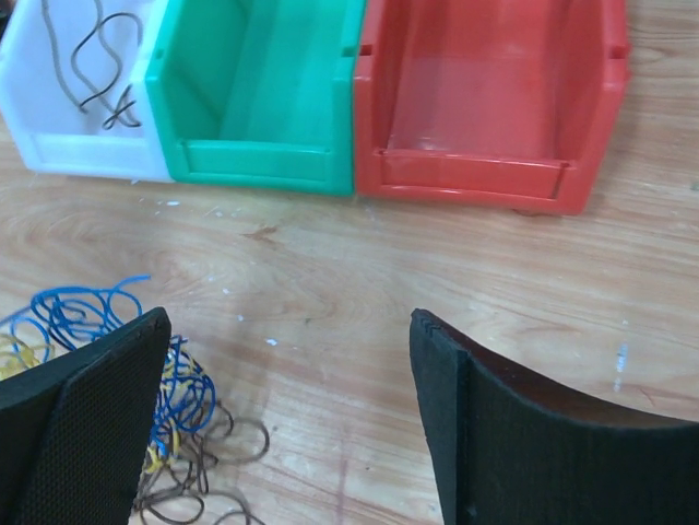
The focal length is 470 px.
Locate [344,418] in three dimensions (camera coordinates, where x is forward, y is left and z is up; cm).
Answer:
(26.9, 0.3, -8.9)

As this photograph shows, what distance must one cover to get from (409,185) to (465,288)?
0.068 m

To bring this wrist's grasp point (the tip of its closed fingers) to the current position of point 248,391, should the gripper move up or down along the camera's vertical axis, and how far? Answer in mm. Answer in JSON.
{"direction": "down", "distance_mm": 60}

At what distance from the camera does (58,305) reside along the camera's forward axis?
0.317 m

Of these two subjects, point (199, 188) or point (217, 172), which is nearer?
point (217, 172)

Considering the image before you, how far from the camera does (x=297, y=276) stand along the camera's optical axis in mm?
296

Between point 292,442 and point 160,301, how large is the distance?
0.420 ft

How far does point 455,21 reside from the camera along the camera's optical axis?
0.322 metres

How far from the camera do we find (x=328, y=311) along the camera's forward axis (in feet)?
0.942

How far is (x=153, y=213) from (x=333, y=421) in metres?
0.191

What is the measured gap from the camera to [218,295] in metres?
0.302

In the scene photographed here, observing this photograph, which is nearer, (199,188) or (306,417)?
(306,417)

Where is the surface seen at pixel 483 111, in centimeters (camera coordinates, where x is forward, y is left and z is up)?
(30.2, -8.3, 9.5)

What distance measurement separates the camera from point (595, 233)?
27.4cm

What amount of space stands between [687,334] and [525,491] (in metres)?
0.231

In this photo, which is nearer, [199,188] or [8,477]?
[8,477]

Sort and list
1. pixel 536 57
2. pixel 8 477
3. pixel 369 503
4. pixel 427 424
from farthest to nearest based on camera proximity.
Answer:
pixel 536 57, pixel 369 503, pixel 427 424, pixel 8 477

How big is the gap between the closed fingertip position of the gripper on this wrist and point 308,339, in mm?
140

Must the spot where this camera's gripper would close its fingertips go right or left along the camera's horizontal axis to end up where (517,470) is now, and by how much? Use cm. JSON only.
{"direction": "right", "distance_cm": 4.5}

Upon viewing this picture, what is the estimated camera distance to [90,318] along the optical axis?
313 millimetres

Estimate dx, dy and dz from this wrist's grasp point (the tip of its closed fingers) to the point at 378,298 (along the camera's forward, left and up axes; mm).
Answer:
(136, -36, -3)

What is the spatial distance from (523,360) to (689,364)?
0.078m

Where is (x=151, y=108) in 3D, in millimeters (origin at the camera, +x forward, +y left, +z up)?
(268, 118, 91)

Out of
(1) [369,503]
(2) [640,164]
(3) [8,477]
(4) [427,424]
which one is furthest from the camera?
(2) [640,164]

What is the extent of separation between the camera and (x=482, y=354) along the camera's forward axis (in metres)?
0.108

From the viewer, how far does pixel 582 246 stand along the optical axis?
273 millimetres

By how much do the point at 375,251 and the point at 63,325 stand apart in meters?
0.223
